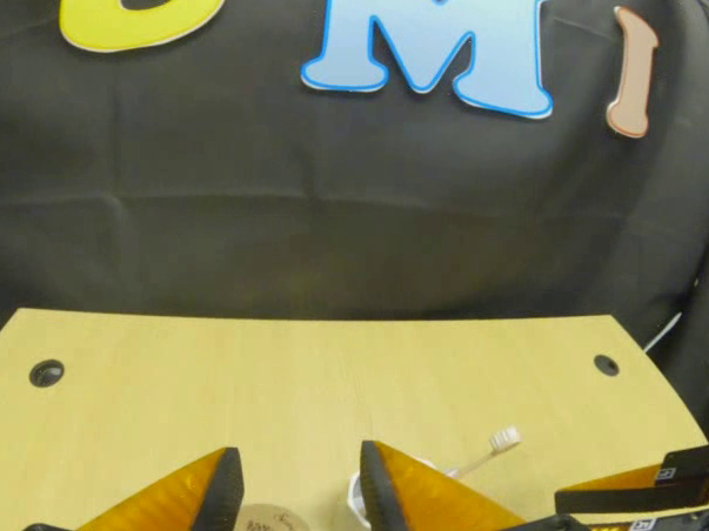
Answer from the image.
For the spot at pixel (x=356, y=129) and the spot at pixel (x=348, y=254), whose distance to the camera is larger? -> The spot at pixel (x=348, y=254)
How far into the scene is the spot at pixel (x=181, y=226), counting from the camera? Measure in centimeters. -> 57.5 centimeters
Not the pixel distance, the real one: how far is the spot at pixel (x=185, y=457) from the spot at pixel (x=205, y=193)? Measure in centimeters. -> 44.3 centimeters
Give the 3D distance separating the spot at pixel (x=181, y=226) and the spot at pixel (x=356, y=129). Measure in centimeters. -> 33.8 centimeters
How much further from the camera does the spot at pixel (x=548, y=340) appear to be than the spot at pixel (x=185, y=457)? Measure in centimeters. -> 29.5 centimeters
